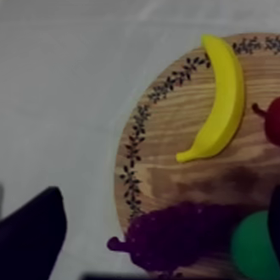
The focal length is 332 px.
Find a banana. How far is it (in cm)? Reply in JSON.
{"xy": [218, 98], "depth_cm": 33.7}
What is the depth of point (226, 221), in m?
0.322
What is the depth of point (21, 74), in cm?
53.7
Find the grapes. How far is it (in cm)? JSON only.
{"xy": [178, 233], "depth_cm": 31.5}
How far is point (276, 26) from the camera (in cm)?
37.2
